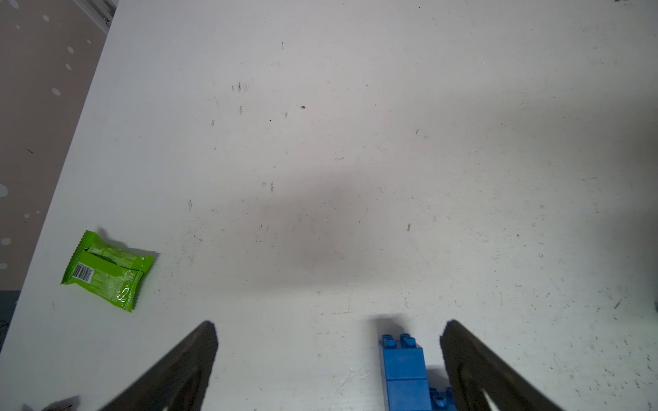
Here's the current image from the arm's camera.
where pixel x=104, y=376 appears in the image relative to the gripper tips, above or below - Below.
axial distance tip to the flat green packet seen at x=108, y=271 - 4.7 in.
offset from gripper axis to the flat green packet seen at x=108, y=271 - Left: 8.9 in / down: 3.2 in.
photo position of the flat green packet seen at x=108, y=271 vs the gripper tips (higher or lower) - Higher.
